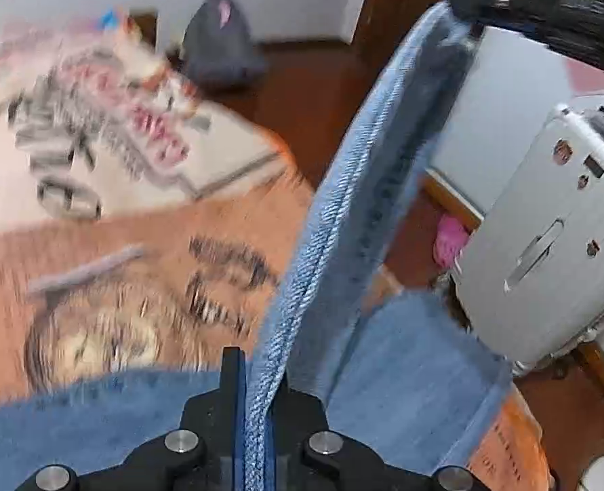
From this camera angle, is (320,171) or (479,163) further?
(320,171)

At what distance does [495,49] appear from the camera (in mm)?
1031

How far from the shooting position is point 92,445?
17.0cm

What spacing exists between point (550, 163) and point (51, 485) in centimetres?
91.3

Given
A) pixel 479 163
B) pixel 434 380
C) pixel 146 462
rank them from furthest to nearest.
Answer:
1. pixel 479 163
2. pixel 434 380
3. pixel 146 462

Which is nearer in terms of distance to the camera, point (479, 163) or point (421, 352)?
point (421, 352)

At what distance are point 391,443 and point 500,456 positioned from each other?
0.113 metres

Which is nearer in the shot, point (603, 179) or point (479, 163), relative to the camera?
point (603, 179)

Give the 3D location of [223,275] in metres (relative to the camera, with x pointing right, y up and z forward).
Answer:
(-0.068, -0.025, 0.354)

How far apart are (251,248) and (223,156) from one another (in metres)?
0.130

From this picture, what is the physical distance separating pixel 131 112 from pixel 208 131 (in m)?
0.094

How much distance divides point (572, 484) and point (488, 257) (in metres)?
0.706

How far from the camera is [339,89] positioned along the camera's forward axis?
6.123 feet

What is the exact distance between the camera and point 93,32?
22.00 inches

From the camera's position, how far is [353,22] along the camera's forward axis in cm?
208.9

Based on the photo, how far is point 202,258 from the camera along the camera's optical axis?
359 millimetres

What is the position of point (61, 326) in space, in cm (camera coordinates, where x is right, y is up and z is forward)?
(-17.3, -5.9, 26.2)

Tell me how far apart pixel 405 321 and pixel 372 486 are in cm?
28.9

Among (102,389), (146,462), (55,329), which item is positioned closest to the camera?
(146,462)

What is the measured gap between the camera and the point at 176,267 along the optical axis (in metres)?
0.342

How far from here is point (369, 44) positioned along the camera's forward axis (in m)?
2.057

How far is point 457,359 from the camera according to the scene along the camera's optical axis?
0.333 metres

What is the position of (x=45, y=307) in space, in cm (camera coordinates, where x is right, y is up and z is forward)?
(-19.2, -4.7, 26.9)
